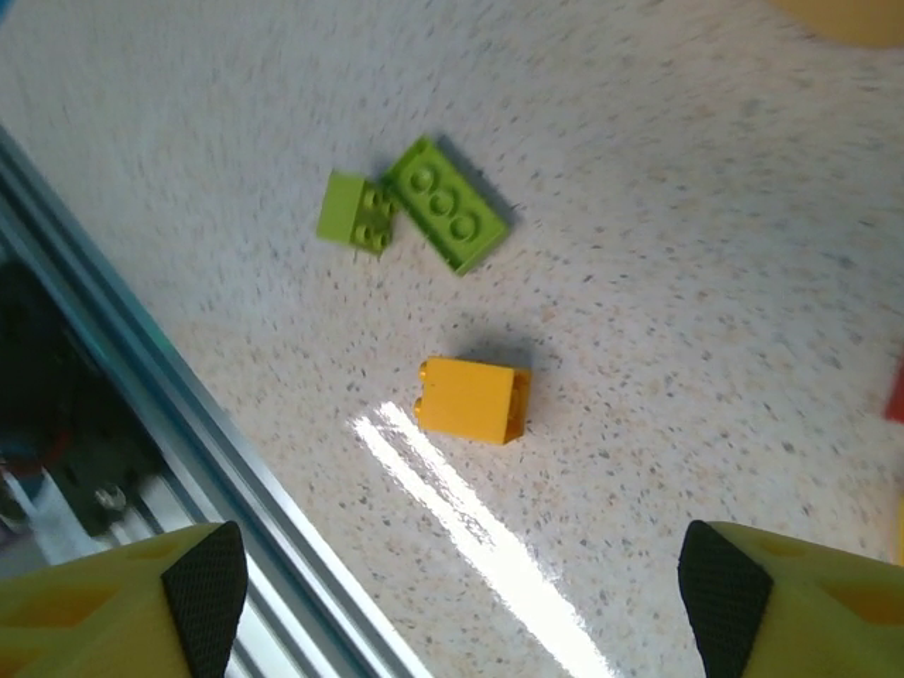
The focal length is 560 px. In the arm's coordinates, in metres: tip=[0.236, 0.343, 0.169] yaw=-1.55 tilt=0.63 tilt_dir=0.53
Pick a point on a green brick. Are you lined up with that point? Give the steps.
Green brick: at (447, 211)
Where the gripper would land if lowered straight down: (583, 450)
Gap right in the image ≈ -0.058 m
Gap up in the image ≈ 0.111 m
Image right, in the arm's axes = (cos(yaw), sin(yaw)) = (cos(-1.55), sin(-1.55)) = (0.021, -1.000)
Image up, in the arm's axes = (-sin(yaw), cos(yaw)) = (1.000, 0.021)
Move = gap right * image right + gap up * image up = -0.058 * (0.021, -1.000) + 0.111 * (1.000, 0.021) = (0.110, 0.060) m
New position = tip + move = (0.236, 0.343) + (0.110, 0.060) = (0.346, 0.403) m
Length of the move = sqrt(0.110^2 + 0.060^2) = 0.125 m
Lined up (within 0.02 m)? 0.125 >= 0.02, so no
